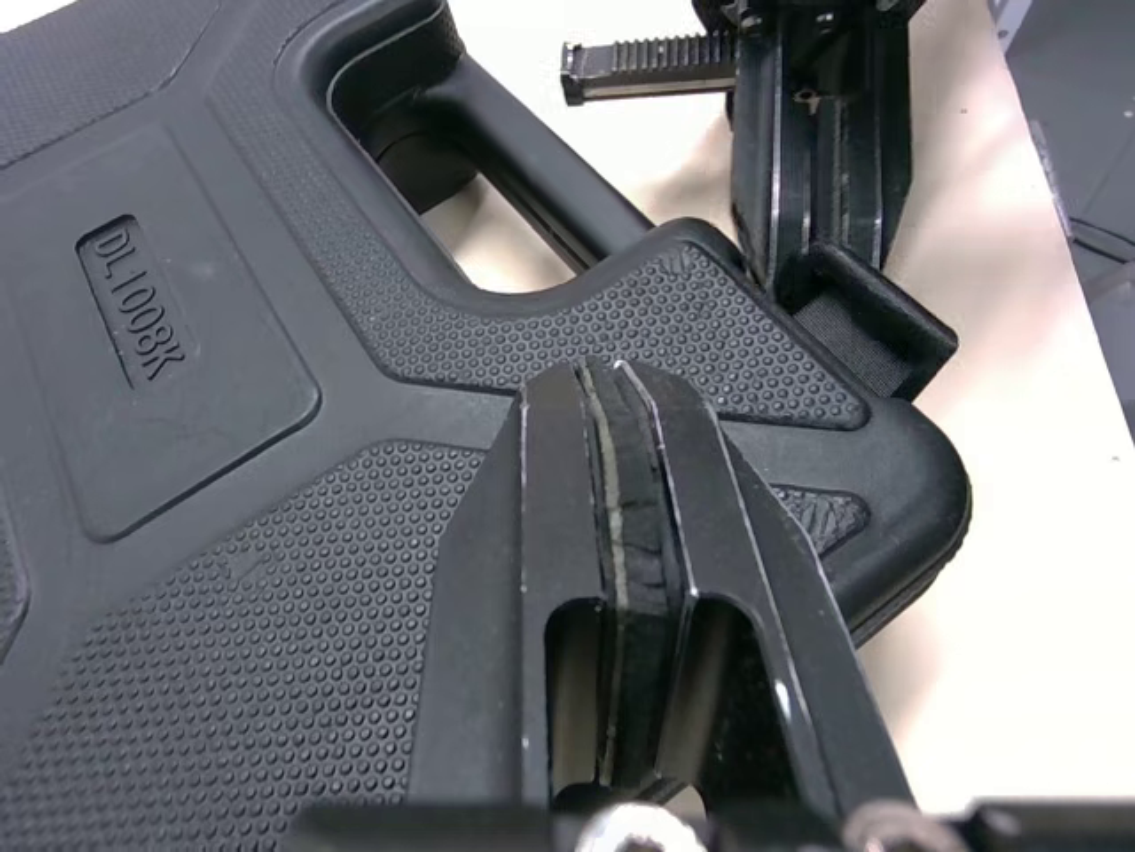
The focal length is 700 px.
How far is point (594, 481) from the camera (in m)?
0.065
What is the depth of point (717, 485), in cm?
6.5
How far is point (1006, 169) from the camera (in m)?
0.188
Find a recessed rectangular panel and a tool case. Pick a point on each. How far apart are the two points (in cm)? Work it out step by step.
Recessed rectangular panel: at (169, 347), depth ≈ 12.6 cm
Tool case: at (266, 481), depth ≈ 11.0 cm
Difference across the image ≈ 3.4 cm
Depth difference = 12.6 - 11.0 = 1.6 cm
Total distance = √(difference across the image² + depth difference²) = √(3.4² + 1.6²) = 3.8 cm
